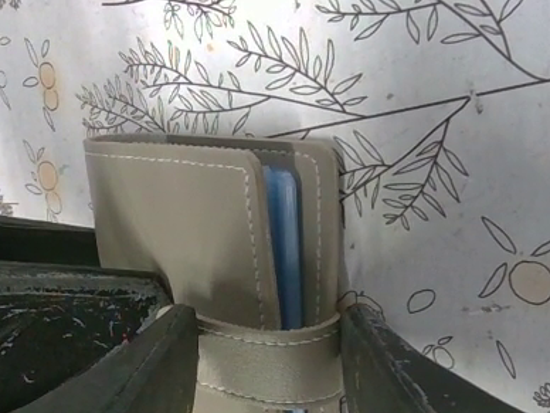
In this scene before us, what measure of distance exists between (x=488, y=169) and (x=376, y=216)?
28 mm

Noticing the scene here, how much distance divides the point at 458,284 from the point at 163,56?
4.01 inches

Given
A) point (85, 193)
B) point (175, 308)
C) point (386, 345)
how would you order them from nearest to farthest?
point (386, 345), point (175, 308), point (85, 193)

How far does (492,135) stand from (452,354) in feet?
0.162

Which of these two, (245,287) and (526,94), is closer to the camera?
(526,94)

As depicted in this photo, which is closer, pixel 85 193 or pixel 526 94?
pixel 526 94

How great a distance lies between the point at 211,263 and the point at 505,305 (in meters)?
0.069

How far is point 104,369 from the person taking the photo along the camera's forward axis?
3.86 inches

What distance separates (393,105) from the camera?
0.134 metres

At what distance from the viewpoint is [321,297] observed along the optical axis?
148mm

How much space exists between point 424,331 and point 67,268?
0.091m

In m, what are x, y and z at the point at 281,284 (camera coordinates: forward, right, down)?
(0.147, 0.001, 0.019)

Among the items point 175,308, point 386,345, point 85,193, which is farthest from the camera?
point 85,193

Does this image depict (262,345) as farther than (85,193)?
No

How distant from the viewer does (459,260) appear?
13.1 cm

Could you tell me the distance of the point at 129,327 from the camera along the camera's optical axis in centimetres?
16.3

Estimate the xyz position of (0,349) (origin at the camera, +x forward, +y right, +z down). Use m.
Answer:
(0.148, -0.068, 0.035)

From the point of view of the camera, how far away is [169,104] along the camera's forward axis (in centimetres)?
17.8

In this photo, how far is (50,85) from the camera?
0.699 ft

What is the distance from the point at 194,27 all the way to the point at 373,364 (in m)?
0.104

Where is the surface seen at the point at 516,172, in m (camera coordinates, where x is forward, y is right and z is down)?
(0.120, 0.047, -0.006)

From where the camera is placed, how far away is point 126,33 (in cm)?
18.3

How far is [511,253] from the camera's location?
124mm
